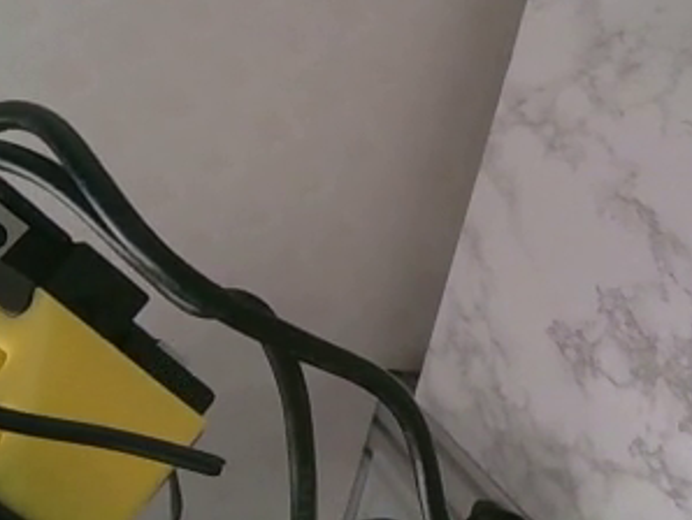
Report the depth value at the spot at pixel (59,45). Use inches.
26 in or so.
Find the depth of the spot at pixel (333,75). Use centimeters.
73 cm or so.
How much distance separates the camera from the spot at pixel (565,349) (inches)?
Roughly 22 in from the viewpoint.
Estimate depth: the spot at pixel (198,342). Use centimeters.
About 75 cm.
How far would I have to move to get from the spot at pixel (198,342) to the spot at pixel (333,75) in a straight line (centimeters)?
~24 cm
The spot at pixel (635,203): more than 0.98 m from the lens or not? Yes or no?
no
